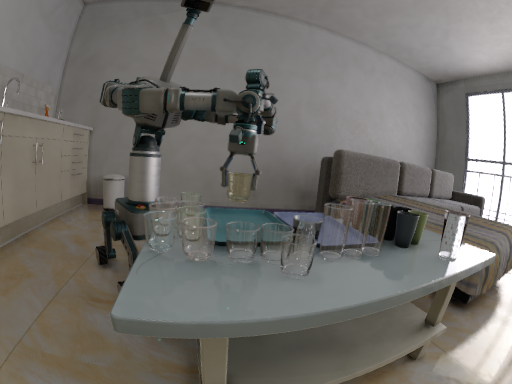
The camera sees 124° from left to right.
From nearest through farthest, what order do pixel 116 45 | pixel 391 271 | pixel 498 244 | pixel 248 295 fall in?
pixel 248 295 → pixel 391 271 → pixel 498 244 → pixel 116 45

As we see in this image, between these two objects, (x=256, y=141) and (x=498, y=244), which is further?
(x=498, y=244)

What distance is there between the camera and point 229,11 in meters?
2.423

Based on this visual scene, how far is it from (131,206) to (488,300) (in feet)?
7.019

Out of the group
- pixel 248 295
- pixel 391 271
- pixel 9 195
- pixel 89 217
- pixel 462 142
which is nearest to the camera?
pixel 248 295

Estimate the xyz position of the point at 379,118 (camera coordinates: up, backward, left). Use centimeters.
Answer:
(112.9, -318.4, -189.7)

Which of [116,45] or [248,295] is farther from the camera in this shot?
[116,45]

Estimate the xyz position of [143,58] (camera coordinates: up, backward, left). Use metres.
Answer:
(1.584, -2.285, 1.335)

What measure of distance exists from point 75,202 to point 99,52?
6.031 ft

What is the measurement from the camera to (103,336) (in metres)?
0.619

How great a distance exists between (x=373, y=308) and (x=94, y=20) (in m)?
3.723

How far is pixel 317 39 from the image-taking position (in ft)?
9.056

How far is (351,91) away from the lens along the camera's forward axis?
9.841 ft

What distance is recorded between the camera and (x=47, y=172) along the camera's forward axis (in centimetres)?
146.0

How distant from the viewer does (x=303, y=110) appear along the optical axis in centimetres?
286.8

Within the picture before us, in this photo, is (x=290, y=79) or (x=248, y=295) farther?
(x=290, y=79)

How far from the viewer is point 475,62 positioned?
2.160 m

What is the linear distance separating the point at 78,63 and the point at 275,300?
131.27 inches

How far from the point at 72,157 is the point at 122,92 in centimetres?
203.9

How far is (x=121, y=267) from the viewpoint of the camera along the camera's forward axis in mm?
1153

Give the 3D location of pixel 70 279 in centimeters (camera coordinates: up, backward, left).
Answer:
(-44.7, -89.2, 94.7)

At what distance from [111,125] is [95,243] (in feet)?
5.165

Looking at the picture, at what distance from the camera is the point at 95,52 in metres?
2.097
